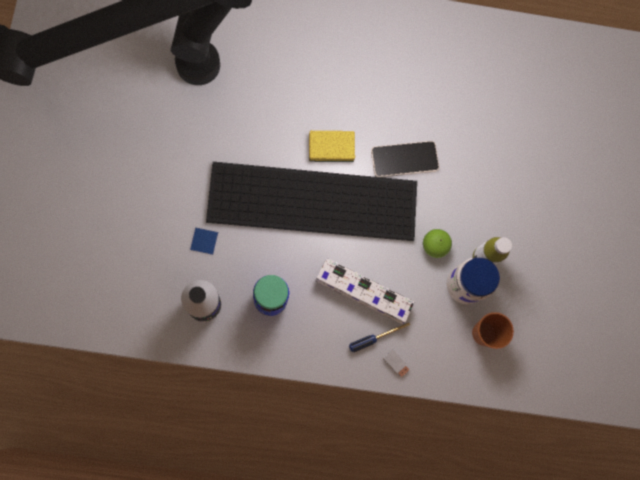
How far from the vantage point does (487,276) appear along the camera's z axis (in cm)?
142.9

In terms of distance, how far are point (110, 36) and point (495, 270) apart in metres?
0.833

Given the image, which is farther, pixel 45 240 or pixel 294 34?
pixel 294 34

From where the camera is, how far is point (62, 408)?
2.067 metres

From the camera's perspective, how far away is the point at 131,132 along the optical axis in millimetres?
1552

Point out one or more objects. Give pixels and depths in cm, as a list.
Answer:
- jar (473, 280): 142.5 cm
- bottle (494, 249): 143.6 cm

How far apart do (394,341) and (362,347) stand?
71 millimetres

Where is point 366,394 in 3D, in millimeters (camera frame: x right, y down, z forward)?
(135, 448, 2137)

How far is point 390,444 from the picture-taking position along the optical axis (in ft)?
6.934

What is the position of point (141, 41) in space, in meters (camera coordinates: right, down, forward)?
(-0.386, -0.430, 1.595)

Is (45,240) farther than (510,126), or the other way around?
(510,126)

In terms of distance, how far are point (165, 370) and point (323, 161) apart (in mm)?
889

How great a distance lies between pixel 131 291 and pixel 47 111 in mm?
425

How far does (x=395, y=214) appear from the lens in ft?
5.052

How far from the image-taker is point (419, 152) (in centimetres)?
158.1

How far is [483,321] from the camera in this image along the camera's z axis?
1506mm

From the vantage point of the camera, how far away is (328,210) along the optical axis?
1534 millimetres

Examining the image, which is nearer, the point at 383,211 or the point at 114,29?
the point at 114,29
